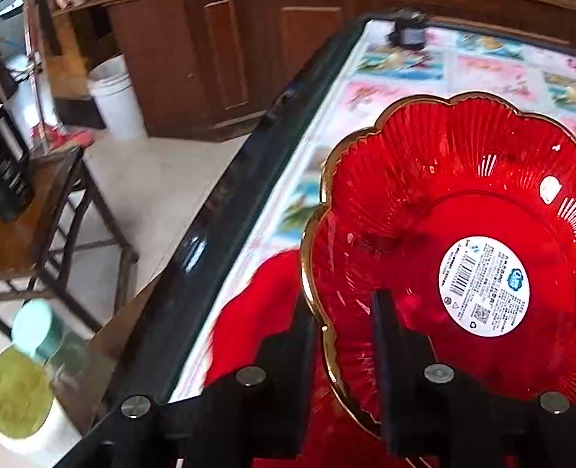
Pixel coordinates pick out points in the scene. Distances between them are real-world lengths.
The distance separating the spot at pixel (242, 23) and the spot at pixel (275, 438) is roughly 156.2 cm.
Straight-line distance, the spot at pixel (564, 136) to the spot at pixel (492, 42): 55.2 cm.
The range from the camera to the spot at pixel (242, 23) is 135.0 cm.
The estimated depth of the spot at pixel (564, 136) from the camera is 14.4 cm.
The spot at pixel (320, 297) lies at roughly 12.1 cm from the camera.
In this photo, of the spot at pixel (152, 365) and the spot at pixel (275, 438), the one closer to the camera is the spot at pixel (275, 438).
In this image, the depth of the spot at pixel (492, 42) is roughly 54.9 cm.
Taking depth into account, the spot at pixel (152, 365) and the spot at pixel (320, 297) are 18.6 cm apart.
